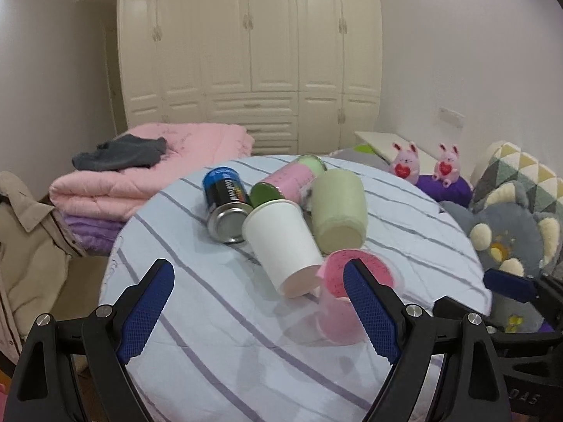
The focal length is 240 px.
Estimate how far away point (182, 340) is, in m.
0.178
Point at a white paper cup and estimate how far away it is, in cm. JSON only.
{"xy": [280, 239], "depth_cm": 22.4}
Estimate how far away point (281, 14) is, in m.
1.527
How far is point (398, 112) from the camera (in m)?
1.599
